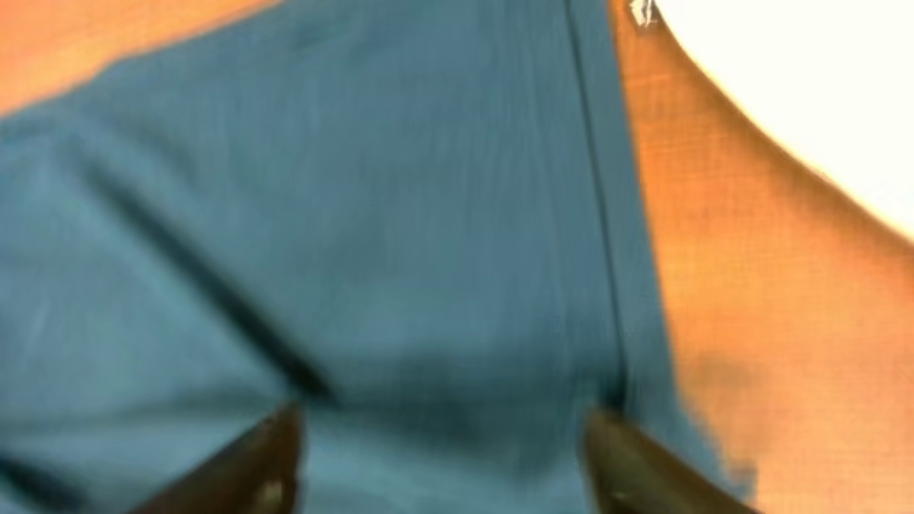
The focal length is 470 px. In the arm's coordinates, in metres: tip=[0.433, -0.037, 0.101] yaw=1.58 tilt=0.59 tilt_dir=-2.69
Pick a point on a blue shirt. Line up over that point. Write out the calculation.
Blue shirt: at (356, 214)
Spot straight below the gripper: (522, 361)
Error right in the picture ≈ -0.080 m
Error up in the picture ≈ 0.068 m
Picture right, in the arm's axes = (cos(yaw), sin(yaw)) = (cos(1.58), sin(1.58)) = (-0.009, 1.000)
Picture up, in the arm's axes = (-sin(yaw), cos(yaw)) = (-1.000, -0.009)
Move = error right · picture right + error up · picture up = -0.080 · (-0.009, 1.000) + 0.068 · (-1.000, -0.009) = (-0.067, -0.081) m
Target = tip + move = (0.433, -0.037) + (-0.067, -0.081) = (0.366, -0.118) m
Distance to move = √((-0.067)² + (-0.081)²) = 0.105 m
Lined up before the move (within 0.02 m)? 0.105 ≥ 0.02, so no
